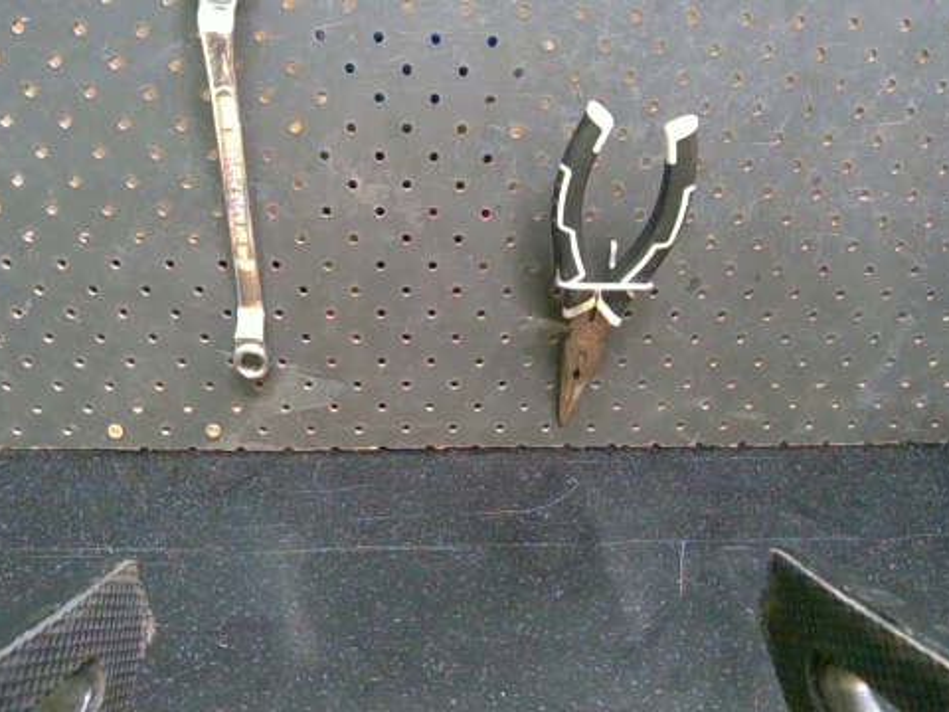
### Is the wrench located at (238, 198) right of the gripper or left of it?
The answer is left.

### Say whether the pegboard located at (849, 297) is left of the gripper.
no

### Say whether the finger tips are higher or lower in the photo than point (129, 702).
The finger tips are higher in the photo.

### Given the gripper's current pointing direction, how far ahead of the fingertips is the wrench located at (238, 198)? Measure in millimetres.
Something like 224 millimetres.

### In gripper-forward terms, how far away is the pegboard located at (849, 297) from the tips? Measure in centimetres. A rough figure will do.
Still 26 centimetres.

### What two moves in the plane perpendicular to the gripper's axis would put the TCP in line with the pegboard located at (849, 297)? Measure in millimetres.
Shift 203 millimetres to the right and 49 millimetres down.

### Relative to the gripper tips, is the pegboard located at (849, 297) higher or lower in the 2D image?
In the 2D image, the pegboard located at (849, 297) appears higher than the gripper tips.

